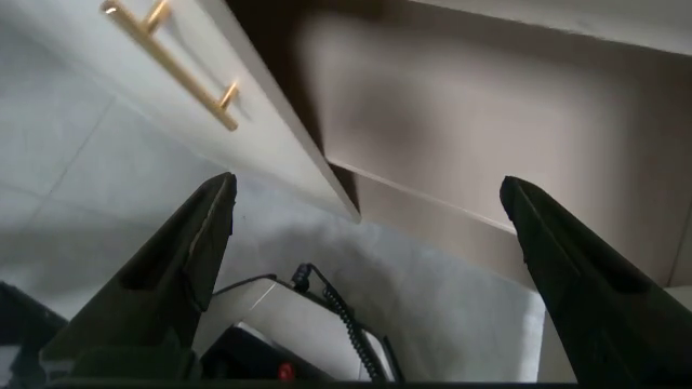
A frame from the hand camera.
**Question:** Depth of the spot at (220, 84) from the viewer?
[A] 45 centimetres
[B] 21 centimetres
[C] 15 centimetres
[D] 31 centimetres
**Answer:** D

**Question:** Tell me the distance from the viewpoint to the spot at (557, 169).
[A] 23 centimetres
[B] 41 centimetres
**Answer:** B

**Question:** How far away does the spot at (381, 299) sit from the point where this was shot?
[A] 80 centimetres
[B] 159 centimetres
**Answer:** A

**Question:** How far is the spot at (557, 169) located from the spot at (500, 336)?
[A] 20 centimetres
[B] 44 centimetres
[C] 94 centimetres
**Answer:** B

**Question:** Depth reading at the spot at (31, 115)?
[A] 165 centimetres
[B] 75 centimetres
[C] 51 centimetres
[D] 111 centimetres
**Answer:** C

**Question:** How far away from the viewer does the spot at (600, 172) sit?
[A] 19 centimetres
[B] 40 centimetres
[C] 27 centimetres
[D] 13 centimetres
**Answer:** B

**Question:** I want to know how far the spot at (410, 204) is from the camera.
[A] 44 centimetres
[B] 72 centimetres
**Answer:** B

